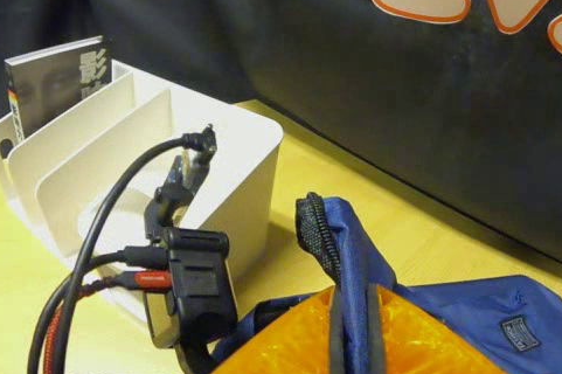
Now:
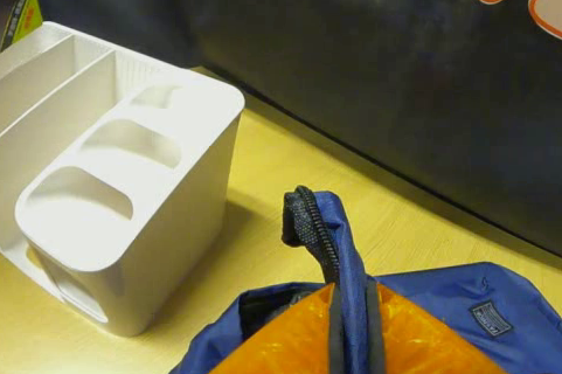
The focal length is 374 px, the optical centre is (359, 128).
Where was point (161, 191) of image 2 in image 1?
[206, 211]
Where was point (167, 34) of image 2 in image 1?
[223, 70]
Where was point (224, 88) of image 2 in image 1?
[265, 121]
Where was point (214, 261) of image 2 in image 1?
[255, 276]
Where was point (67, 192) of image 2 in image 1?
[124, 210]
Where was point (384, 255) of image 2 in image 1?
[422, 272]
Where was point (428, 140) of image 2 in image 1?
[465, 167]
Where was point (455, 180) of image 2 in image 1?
[493, 205]
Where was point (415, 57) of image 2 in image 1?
[447, 88]
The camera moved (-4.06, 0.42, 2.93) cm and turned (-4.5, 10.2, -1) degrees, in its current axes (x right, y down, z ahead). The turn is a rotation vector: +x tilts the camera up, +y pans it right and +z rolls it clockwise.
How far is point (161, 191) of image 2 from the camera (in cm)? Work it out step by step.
Match in image 1: (206, 211)
Lens distortion: too large to triangulate
Depth by eye ≈ 25.9 cm
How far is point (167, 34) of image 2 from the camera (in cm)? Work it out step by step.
Match in image 1: (223, 70)
Lens distortion: too large to triangulate
Depth by eye ≈ 65.9 cm
